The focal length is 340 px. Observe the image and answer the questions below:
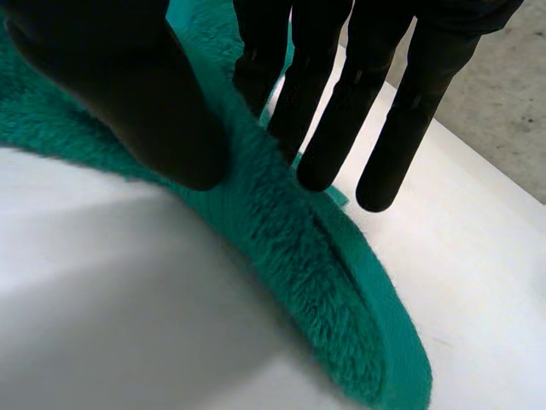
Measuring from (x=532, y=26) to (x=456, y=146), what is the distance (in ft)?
0.62

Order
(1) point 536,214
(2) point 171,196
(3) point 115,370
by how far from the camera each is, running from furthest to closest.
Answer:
(1) point 536,214 > (2) point 171,196 > (3) point 115,370

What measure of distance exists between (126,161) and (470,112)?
0.56 meters

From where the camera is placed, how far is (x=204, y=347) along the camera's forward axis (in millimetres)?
124

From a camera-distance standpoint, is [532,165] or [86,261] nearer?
[86,261]

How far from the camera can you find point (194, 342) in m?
0.12

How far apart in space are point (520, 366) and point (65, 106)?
272mm

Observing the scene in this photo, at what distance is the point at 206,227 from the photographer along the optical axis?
0.16 m

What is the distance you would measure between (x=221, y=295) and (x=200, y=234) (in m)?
0.03

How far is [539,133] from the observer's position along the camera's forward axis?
0.49 m

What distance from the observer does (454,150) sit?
1.519 feet

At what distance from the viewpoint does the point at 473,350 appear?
0.588 feet

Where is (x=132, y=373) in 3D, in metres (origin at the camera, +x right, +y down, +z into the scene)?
(-0.046, 0.058, 0.112)

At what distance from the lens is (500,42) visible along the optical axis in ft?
1.62

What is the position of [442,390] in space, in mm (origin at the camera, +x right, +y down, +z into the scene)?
(80, 88, 155)

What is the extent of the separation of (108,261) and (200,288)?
0.123ft

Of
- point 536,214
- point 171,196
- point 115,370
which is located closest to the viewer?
point 115,370

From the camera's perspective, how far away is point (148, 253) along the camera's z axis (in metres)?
0.14

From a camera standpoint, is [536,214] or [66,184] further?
[536,214]

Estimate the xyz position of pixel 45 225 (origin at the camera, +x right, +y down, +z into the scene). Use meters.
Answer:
(-0.089, 0.009, 0.132)

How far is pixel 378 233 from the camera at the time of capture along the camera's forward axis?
0.690ft

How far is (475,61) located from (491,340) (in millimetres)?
485

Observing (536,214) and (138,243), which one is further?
(536,214)
